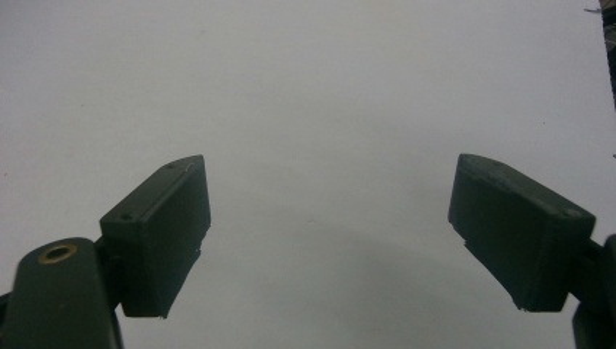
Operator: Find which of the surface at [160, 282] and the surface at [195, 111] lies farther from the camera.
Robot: surface at [195, 111]
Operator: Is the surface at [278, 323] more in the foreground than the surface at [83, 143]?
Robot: yes
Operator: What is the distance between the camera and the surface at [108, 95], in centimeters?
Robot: 17.7
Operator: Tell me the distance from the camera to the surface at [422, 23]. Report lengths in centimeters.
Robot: 20.9
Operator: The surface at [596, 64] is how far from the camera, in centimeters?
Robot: 19.1
